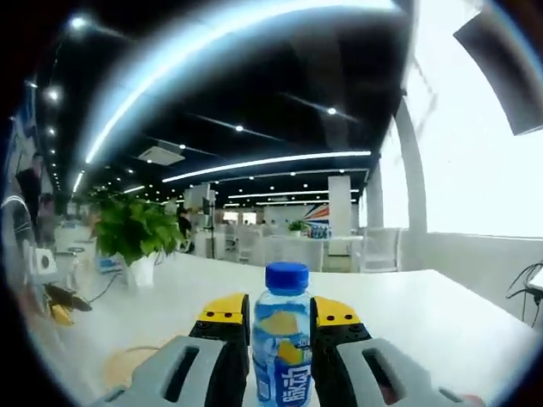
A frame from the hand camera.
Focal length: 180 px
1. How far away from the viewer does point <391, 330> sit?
About 26.5 cm
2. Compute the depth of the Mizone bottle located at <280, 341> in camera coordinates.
About 12.3 cm
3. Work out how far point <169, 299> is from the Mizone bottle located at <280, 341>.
About 50.0 cm
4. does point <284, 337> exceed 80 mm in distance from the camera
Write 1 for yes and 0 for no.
1
